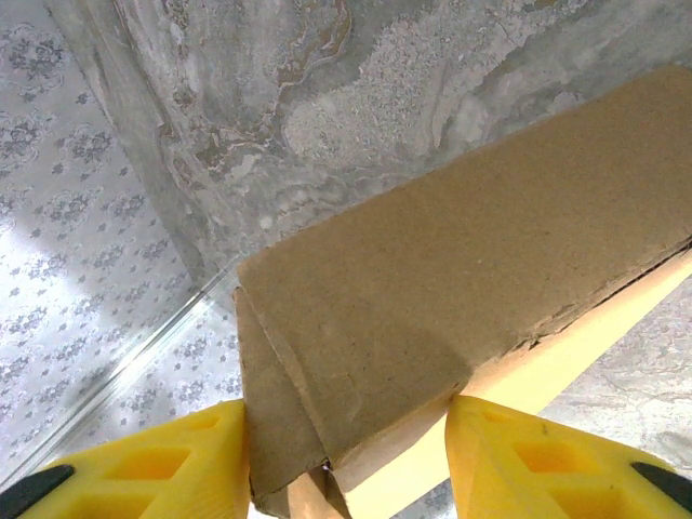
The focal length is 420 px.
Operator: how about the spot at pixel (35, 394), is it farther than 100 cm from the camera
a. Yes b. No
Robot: b
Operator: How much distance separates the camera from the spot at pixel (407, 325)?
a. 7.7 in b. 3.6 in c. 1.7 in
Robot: b
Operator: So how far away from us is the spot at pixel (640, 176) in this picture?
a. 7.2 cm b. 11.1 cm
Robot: b
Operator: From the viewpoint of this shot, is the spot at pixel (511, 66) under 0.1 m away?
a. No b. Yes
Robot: a
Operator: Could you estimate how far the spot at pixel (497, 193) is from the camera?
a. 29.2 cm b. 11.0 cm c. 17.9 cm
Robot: b
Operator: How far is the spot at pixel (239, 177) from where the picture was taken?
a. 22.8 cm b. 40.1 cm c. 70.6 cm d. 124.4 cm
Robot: b
